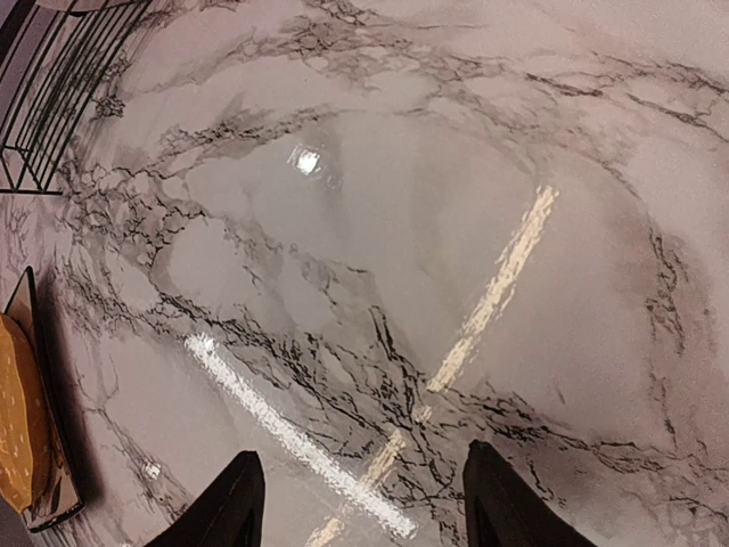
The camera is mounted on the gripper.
Measured from the camera, pixel [415, 407] is 5.2 inches away.
Of pixel [318, 68] and pixel [649, 128], the one nearer the lens is pixel [649, 128].
The camera sees pixel [308, 171] at a depth of 6.5 inches.
Comparing pixel [612, 82] with pixel [409, 78], the nearer to the camera is pixel [612, 82].
Pixel [268, 310] has a depth from the camera of 6.5 inches.
